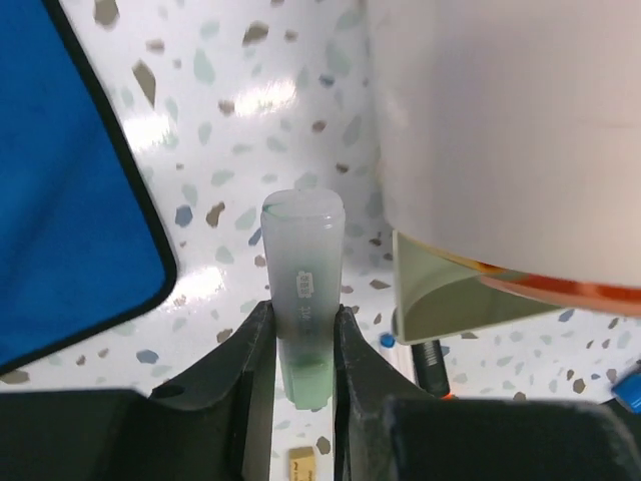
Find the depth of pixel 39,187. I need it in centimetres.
Depth: 25 centimetres.
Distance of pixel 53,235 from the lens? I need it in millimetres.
259 millimetres, roughly.
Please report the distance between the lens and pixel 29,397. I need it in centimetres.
I'd say 3 centimetres.
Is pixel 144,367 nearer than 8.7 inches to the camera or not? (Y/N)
N
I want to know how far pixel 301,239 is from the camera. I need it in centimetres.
Around 11 centimetres.
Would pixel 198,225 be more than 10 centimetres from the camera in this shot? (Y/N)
Y
